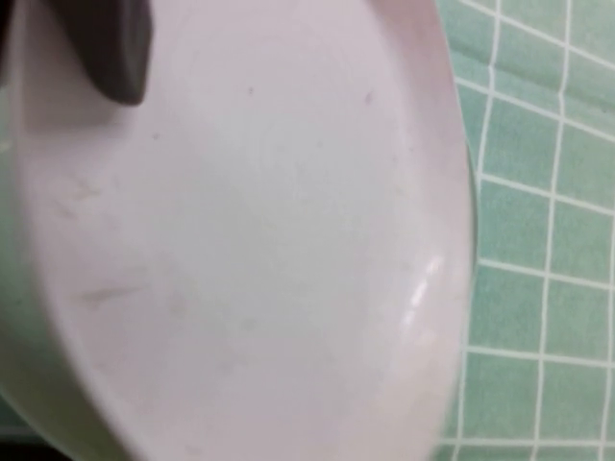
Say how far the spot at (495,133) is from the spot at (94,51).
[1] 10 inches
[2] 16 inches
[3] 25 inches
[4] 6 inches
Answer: [1]
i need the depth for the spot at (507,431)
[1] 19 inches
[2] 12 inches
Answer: [2]
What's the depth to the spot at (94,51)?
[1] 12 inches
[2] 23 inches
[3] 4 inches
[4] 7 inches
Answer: [3]
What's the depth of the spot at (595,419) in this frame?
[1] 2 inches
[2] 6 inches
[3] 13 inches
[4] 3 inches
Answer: [3]
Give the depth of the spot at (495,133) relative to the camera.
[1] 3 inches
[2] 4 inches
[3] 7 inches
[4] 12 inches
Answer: [4]
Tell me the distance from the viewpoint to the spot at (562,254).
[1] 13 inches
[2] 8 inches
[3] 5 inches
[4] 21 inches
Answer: [1]
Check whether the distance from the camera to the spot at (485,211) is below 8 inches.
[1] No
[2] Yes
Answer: [1]
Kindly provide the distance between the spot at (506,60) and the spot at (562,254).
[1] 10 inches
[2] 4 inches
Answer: [2]
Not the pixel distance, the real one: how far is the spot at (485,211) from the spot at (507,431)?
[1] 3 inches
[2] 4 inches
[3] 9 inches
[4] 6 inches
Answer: [2]
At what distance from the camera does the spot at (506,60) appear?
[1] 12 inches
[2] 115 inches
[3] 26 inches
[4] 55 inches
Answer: [1]
